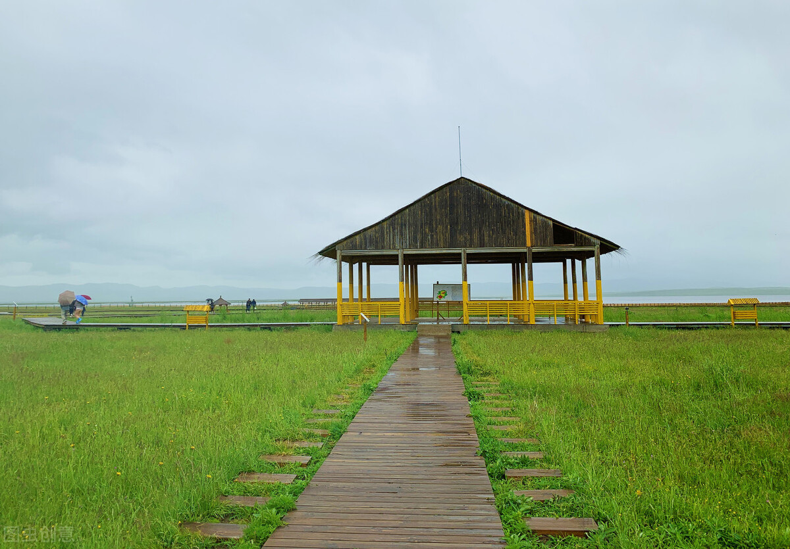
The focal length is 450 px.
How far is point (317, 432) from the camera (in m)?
5.67
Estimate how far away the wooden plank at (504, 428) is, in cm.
579.1
